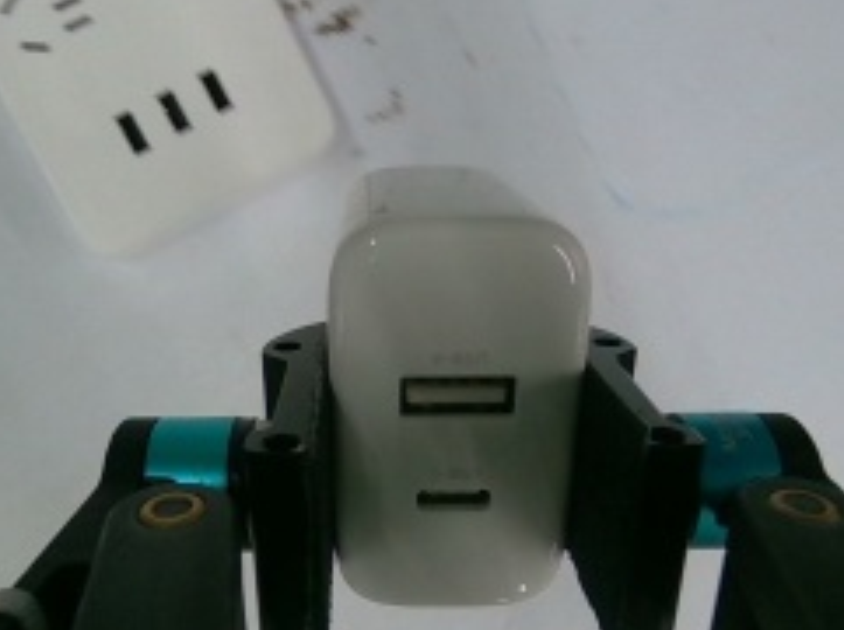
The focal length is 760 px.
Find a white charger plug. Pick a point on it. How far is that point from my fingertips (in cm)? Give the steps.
Where the fingertips would meet: pixel (426, 432), depth ≈ 11.2 cm
White charger plug: pixel (457, 323), depth ≈ 9.5 cm
Forward = object depth - fingertip depth = 9.5 - 11.2 = -1.7 cm
Right of the fingertips ≈ 0.2 cm
Down from the fingertips ≈ -1.4 cm
Distance = √(forward² + right² + down²) = √((-1.7)² + 0.2² + (-1.4)²) = 2.2 cm
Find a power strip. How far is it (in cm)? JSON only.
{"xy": [148, 71], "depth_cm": 22.9}
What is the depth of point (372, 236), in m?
0.092
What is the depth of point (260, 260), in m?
0.270
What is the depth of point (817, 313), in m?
0.301
